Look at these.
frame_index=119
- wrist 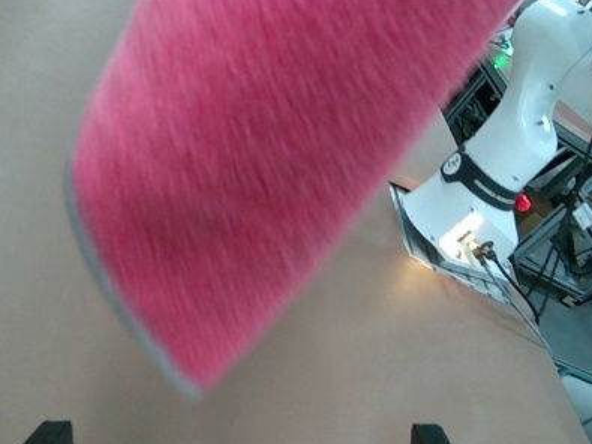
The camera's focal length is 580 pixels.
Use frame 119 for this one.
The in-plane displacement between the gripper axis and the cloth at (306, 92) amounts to 1.7cm to the right and 9.6cm up.
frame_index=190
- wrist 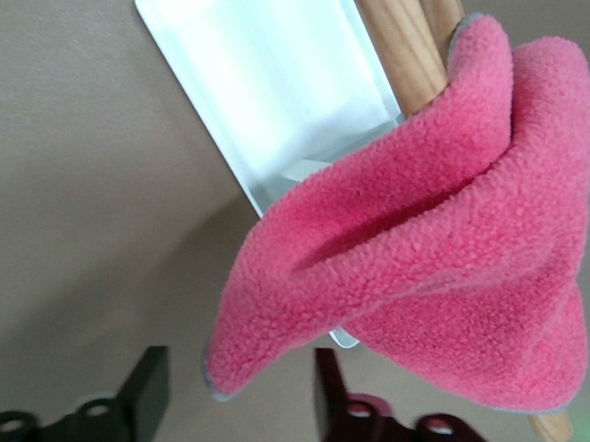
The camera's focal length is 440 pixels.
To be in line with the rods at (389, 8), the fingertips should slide 4.0cm to the right.
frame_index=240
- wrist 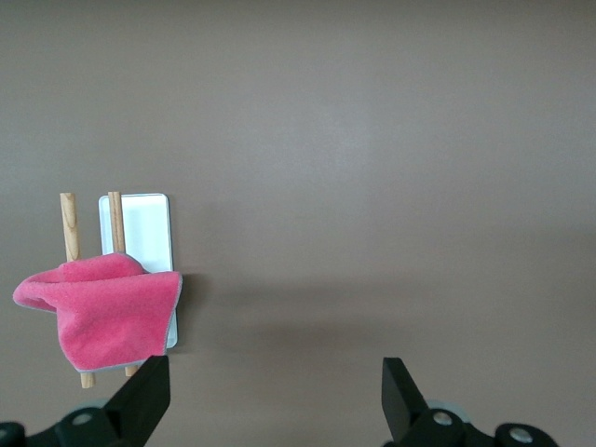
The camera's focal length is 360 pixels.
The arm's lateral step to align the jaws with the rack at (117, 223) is 22.3cm to the left.
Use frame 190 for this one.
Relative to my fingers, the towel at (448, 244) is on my right.
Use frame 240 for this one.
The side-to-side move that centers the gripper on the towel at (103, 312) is 23.0cm to the left.
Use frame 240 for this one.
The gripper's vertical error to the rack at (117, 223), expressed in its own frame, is 4.1cm up.
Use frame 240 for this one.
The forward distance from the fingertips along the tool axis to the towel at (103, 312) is 26.4cm.
